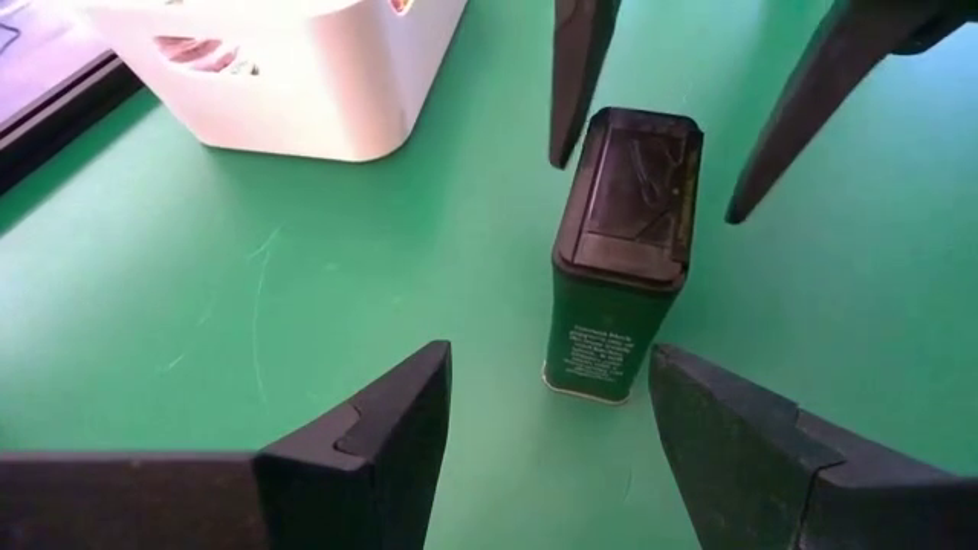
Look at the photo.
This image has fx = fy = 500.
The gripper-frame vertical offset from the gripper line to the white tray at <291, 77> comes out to 0.07 metres up.
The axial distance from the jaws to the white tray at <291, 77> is 0.13 metres.
